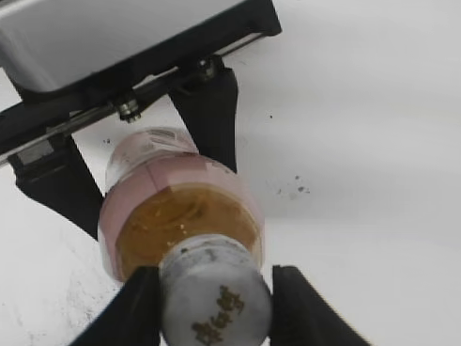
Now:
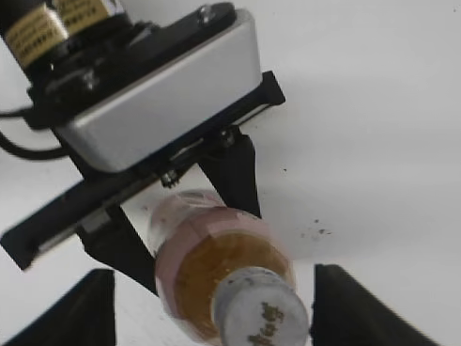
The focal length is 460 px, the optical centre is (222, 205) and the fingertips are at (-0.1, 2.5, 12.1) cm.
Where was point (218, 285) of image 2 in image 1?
[171, 249]
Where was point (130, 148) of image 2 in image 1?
[65, 62]
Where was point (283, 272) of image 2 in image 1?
[251, 241]
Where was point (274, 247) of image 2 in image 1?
[245, 210]
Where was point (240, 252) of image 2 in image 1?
[203, 212]
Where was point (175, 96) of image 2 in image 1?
out of view
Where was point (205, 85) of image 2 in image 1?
out of view
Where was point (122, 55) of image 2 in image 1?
out of view
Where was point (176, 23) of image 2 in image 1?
out of view
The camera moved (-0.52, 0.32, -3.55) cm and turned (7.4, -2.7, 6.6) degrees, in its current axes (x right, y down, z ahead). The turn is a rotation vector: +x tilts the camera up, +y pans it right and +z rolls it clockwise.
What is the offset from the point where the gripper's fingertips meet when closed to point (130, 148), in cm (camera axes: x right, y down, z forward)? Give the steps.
Same point in image 1: (65, 62)
Lens distortion: small
With the camera's turn undone = (65, 62) rotated by (-7.4, 2.7, -6.6) degrees = (82, 143)
Shift in x = 82 - 130 = -48 px
Pixels from centre = 82 - 222 = -140 px
Depth = (focal length · move right - pixels from centre · move ahead) / shift = (460 · (-0.52) - (-140) · (-3.55)) / (-48) = (-239.2 - 497) / (-48) = -736.2 / (-48) = 15.3 cm
Right of the camera = (x - centre x) · depth / focal length = (130 - 222) · 15.3 / 460 = -3.1 cm
Down from the camera = (y - centre y) · depth / focal length = (148 - 205) · 15.3 / 460 = -1.9 cm
From the fingertips = (right, down, depth) - fingertips = (-3.1, -1.9, 15.3) - (-0.1, 2.5, 12.1) = (-3.0, -4.4, 3.2) cm
Between the fingers? no
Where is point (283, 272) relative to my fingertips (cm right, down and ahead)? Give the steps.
Same point in image 1: (251, 241)
Lens distortion: small
With the camera's turn undone = (251, 241) rotated by (-7.4, 2.7, -6.6) degrees = (281, 297)
Shift in y = 297 - 272 = 25 px
Pixels from centre = 297 - 205 = 92 px
Depth = (focal length · move down - pixels from centre · move ahead) / shift = (460 · 0.32 - 92 · (-3.55)) / 25 = (147.2 - (-326.6)) / 25 = 473.8 / 25 = 19.0 cm
Right of the camera = (x - centre x) · depth / focal length = (283 - 222) · 19.0 / 460 = 2.5 cm
Down from the camera = (y - centre y) · depth / focal length = (272 - 205) · 19.0 / 460 = 2.8 cm
From the fingertips = (right, down, depth) - fingertips = (2.5, 2.8, 19.0) - (-0.1, 2.5, 12.1) = (2.6, 0.3, 6.9) cm
Between the fingers? no
